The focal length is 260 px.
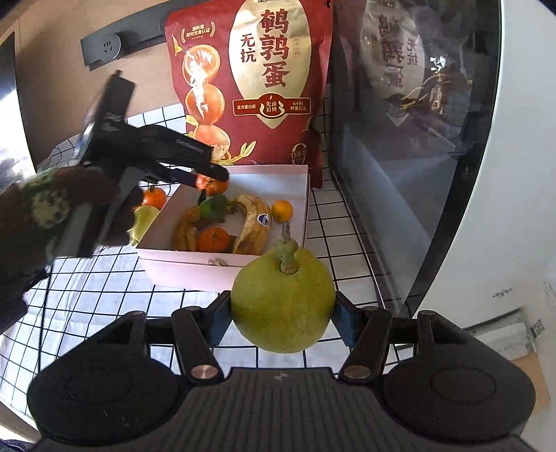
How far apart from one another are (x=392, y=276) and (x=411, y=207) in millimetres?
81

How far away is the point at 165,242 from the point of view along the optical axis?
1.072 ft

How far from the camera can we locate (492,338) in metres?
0.204

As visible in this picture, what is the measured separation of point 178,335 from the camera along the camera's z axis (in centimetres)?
6.9

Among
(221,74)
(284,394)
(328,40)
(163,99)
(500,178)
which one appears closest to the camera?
(284,394)

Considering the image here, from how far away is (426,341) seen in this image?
0.210 ft

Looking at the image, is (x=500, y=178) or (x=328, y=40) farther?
(x=328, y=40)

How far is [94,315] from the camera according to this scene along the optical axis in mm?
274

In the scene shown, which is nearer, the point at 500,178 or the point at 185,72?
the point at 500,178

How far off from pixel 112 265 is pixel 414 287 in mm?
406

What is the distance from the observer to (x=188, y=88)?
13.96 inches

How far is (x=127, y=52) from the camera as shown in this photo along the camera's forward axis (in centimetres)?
34.2

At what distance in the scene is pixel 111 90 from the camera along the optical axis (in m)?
0.171

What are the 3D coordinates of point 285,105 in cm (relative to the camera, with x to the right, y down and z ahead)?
(0.5, -18.8, 34.2)

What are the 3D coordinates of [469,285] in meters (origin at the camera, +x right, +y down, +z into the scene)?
(0.139, 0.037, 0.153)

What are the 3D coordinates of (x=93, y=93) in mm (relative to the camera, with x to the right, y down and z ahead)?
(-413, -313, 393)

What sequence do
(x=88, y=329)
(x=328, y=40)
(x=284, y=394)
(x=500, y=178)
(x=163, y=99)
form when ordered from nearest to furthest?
(x=284, y=394) < (x=500, y=178) < (x=88, y=329) < (x=328, y=40) < (x=163, y=99)

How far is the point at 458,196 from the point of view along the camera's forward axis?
0.372 ft

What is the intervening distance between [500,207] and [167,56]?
544 mm

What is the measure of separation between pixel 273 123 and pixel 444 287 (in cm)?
31.7

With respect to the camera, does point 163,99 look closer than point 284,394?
No

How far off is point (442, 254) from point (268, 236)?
0.760ft

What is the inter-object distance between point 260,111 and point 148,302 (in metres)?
0.309
